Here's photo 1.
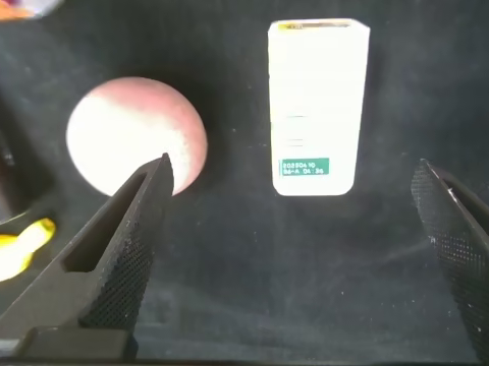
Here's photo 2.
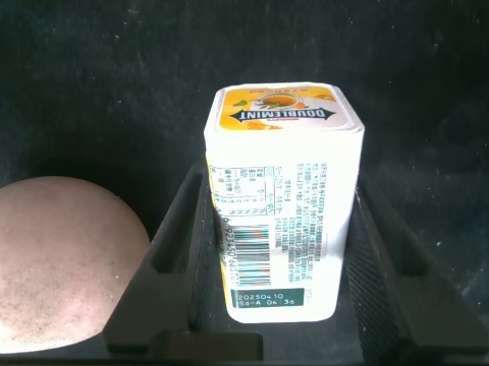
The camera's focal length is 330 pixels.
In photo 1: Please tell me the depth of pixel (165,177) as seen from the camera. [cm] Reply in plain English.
I'd estimate 12.3 cm.

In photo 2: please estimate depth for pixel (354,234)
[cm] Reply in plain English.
I'd say 11.1 cm.

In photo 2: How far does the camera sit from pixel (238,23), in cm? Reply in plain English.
About 10.3 cm from the camera.

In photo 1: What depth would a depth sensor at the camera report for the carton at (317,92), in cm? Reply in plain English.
Close to 13.9 cm.

